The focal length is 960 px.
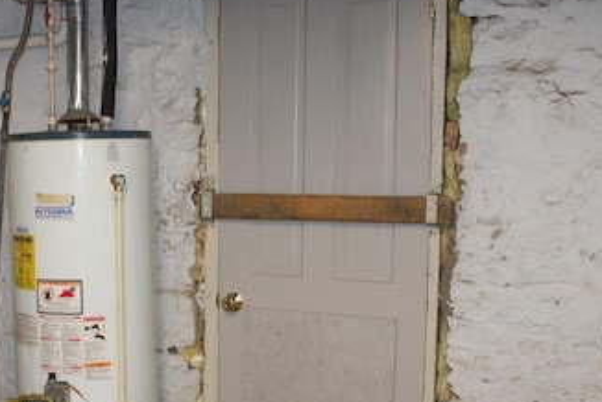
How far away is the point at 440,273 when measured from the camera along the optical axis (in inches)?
127

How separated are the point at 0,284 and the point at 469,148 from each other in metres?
1.86

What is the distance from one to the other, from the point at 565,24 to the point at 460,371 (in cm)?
115

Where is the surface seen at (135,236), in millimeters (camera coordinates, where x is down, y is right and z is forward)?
(120, -557, 3209)

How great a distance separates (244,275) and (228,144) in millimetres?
466

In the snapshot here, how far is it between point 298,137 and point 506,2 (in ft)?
2.56

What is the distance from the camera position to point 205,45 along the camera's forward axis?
11.2 ft

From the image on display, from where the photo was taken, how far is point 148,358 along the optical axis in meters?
3.28

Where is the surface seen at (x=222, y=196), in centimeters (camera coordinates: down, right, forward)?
(-2, -28, 338)

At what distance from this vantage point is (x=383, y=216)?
10.6ft

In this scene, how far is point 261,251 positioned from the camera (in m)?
3.37

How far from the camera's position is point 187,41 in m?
3.44

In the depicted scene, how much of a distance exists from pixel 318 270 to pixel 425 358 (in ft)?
1.52

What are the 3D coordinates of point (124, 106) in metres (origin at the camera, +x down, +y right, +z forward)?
(-0.35, -0.65, 3.52)

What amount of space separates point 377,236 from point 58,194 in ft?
3.52

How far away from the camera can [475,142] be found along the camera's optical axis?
10.4 ft

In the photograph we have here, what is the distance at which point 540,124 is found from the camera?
10.3 feet

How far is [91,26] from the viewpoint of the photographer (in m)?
3.53
